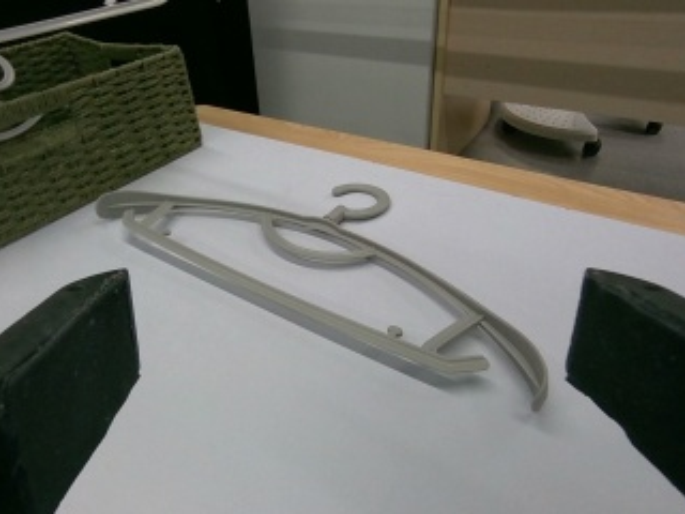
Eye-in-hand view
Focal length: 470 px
Q1. Judging from the image, how far is the spot at column 18, row 101 from the spot at column 546, row 135 in centimetres? Say it as you would aloud.
A1. One hundred seventy-eight centimetres.

Q2. Which is nearer in depth, the spot at column 18, row 101 or the spot at column 546, row 135?
A2. The spot at column 18, row 101.

Q3. Looking at this photo, what's the depth of the spot at column 292, row 86 in centimetres? Say it as you would aloud.
A3. One hundred seventy centimetres.

Q4. Determine whether the spot at column 484, row 262 is located at a distance greater than 55 centimetres from the camera. Return a boolean.
A4. False

